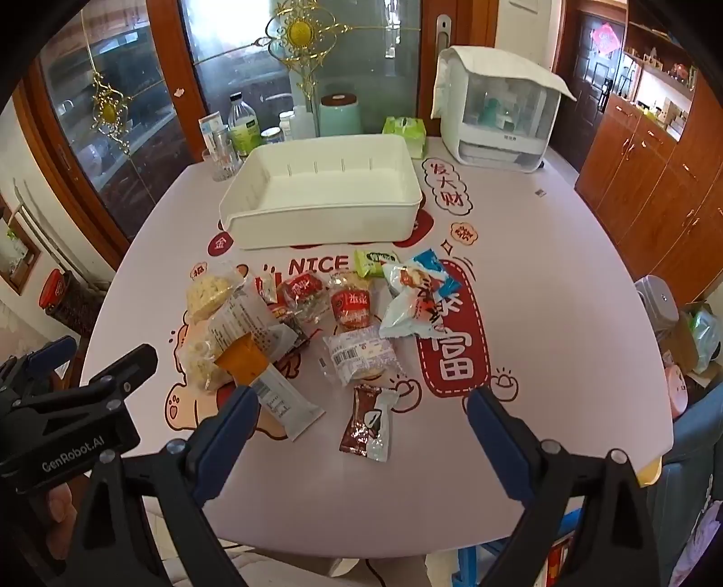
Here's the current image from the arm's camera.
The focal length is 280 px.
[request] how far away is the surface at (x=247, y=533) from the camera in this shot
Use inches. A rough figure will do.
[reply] 9 in
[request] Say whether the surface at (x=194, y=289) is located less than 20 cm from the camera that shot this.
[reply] no
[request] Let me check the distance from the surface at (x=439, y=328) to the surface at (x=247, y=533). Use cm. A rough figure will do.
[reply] 35 cm
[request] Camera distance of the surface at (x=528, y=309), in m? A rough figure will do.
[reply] 0.36 m
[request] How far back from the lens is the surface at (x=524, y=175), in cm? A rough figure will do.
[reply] 55 cm
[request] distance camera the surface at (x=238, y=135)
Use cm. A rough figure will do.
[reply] 53 cm
